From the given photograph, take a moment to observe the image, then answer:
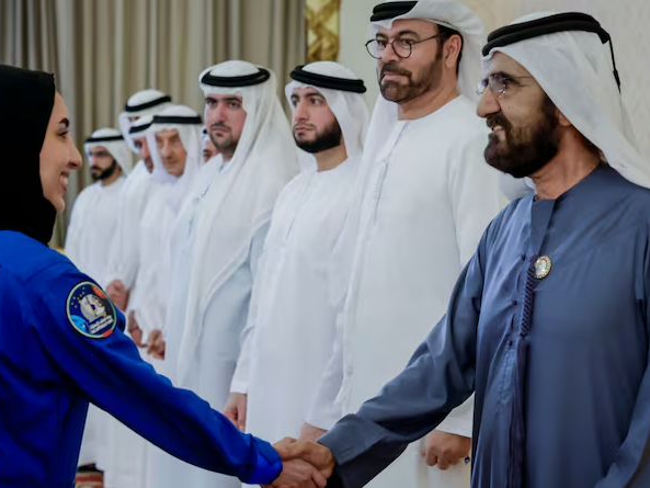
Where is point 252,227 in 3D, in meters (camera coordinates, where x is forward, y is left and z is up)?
(4.41, 0.30, 0.07)

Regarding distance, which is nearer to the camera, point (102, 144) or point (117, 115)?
point (102, 144)

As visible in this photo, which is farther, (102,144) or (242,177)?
(102,144)

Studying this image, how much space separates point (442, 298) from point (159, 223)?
11.9 feet

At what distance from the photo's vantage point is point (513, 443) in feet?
7.11

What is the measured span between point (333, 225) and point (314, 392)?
59 centimetres

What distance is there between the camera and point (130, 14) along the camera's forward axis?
9553 mm

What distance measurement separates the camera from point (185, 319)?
4526 millimetres

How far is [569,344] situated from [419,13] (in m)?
1.47

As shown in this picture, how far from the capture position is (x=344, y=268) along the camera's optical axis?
3555 mm

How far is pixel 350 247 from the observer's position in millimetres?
3403

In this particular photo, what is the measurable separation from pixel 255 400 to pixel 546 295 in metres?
1.91

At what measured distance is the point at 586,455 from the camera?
2103 millimetres

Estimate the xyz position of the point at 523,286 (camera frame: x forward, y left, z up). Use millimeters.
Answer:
(2212, -411, -89)

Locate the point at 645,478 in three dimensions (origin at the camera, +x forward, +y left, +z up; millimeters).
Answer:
(2000, -596, -437)

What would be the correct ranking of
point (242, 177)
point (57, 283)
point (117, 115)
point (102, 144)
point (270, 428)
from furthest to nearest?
point (117, 115)
point (102, 144)
point (242, 177)
point (270, 428)
point (57, 283)

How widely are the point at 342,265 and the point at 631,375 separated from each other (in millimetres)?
1595

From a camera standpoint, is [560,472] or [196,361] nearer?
[560,472]

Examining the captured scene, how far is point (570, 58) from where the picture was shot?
226 centimetres

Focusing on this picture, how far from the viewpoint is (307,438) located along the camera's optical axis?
350 centimetres

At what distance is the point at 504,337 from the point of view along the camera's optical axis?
7.35 feet

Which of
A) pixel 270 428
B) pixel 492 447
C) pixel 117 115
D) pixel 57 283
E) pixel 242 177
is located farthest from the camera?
pixel 117 115

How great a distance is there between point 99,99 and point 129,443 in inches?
164
